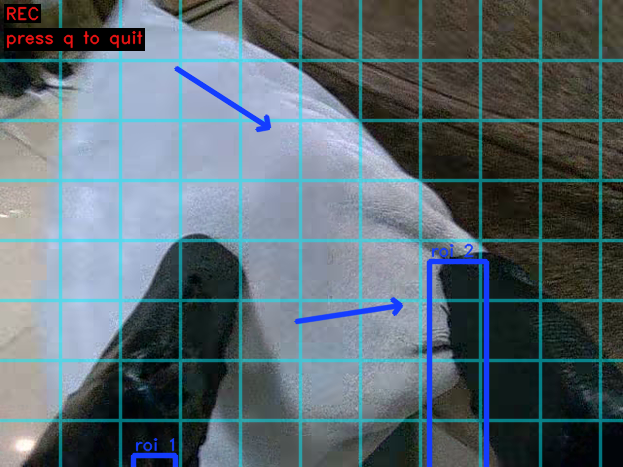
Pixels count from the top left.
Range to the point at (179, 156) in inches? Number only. 5
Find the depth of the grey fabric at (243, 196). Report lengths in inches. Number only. 4
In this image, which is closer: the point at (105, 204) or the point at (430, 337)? point at (430, 337)
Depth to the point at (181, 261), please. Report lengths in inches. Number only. 3
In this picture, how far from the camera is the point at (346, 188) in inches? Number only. 4
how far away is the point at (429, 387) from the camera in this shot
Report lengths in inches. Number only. 4
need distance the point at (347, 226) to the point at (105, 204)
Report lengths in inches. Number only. 3
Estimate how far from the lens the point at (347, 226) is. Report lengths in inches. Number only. 4
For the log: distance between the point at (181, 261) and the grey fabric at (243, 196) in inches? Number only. 1
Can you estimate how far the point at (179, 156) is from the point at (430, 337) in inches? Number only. 3
